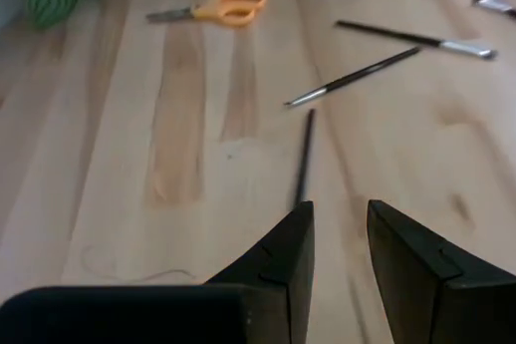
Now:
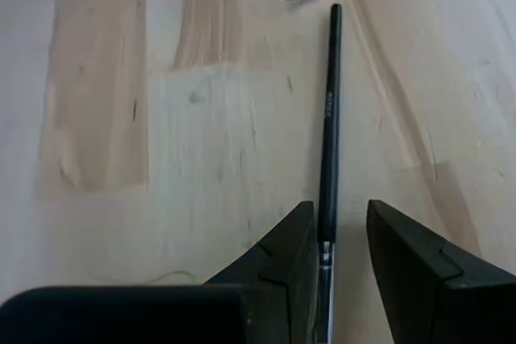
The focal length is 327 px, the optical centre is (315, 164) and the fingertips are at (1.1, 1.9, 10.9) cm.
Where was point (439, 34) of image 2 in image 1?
[370, 126]
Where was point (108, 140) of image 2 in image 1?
[182, 177]
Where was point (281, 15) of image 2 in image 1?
[281, 113]
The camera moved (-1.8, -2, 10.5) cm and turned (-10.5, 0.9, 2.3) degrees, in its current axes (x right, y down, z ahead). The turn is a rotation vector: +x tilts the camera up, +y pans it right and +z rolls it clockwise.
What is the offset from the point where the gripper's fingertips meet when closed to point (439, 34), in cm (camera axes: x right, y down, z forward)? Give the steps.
In image 1: (370, 126)
Lens distortion: small
Corrected for the turn = (370, 126) rotated by (10.5, -0.9, -2.3) degrees = (364, 61)
Shift in x = 364 − 439 = -75 px
Pixels from centre = 364 − 315 = 49 px
Depth = (focal length × move right − pixels from centre × move ahead) / shift = (327 × (-1.8) − 49 × 10.5) / (-75) = (-588.6 − 514.5) / (-75) = -1103.1 / (-75) = 14.7 cm
Right of the camera = (x − centre x) × depth / focal length = (439 − 315) × 14.7 / 327 = 5.6 cm
Down from the camera = (y − centre y) × depth / focal length = (34 − 164) × 14.7 / 327 = -5.8 cm
Offset = (right, down, depth) − fingertips = (5.6, -5.8, 14.7) − (1.1, 1.9, 10.9) = (4.5, -7.7, 3.8) cm
Would closing now pinch that exact spot? no
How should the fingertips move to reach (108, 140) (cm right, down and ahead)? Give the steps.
In image 1: (182, 177)
Lens distortion: small
Corrected for the turn = (182, 177) rotated by (10.5, -0.9, -2.3) degrees = (174, 122)
Shift in x = 174 − 108 = 66 px
Pixels from centre = 174 − 315 = -141 px
Depth = (focal length × move right − pixels from centre × move ahead) / shift = (327 × (-1.8) − (-141) × 10.5) / 66 = (-588.6 − (-1480.5)) / 66 = 891.9 / 66 = 13.5 cm
Right of the camera ≈ -8.7 cm
Down from the camera ≈ -1.0 cm
Offset = (right, down, depth) − fingertips = (-8.7, -1.0, 13.5) − (1.1, 1.9, 10.9) = (-9.8, -2.9, 2.6) cm
Would closing now pinch that exact spot? no
